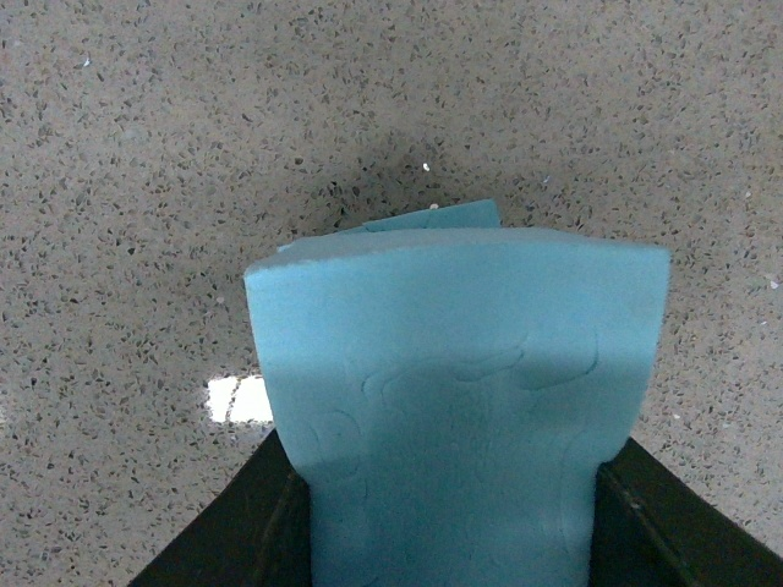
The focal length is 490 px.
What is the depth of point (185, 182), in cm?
18.3
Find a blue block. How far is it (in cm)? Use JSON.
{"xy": [455, 369], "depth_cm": 6.8}
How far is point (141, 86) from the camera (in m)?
0.180
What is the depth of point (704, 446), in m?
0.207
